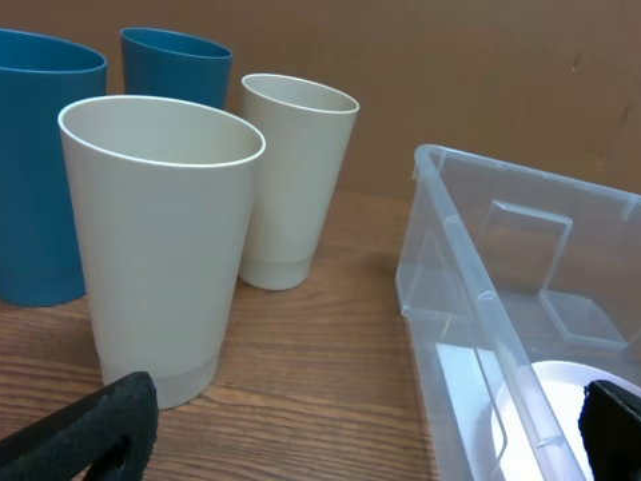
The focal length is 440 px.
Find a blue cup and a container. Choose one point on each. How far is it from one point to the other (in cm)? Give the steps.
Blue cup: pixel (19, 74), depth ≈ 22.1 cm
Container: pixel (568, 287), depth ≈ 49.2 cm
Gap in the image plane ≈ 42.7 cm
Depth gap = 49.2 − 22.1 = 27.1 cm
Straight-line distance = √(gap in the image plane² + depth gap²) = √(42.7² + 27.1²) = 50.6 cm
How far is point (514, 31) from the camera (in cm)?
52.9
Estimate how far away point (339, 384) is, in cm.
31.5
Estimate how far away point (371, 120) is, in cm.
57.7
